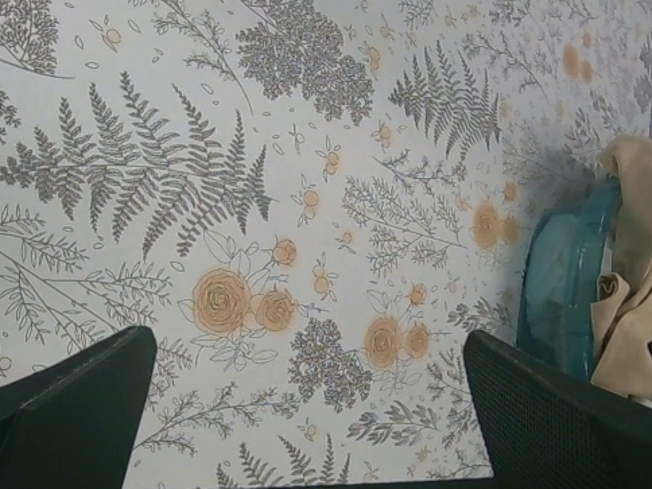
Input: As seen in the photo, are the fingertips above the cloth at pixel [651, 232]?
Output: no
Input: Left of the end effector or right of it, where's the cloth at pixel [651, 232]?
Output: right
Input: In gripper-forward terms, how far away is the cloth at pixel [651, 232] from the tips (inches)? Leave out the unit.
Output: 9.6
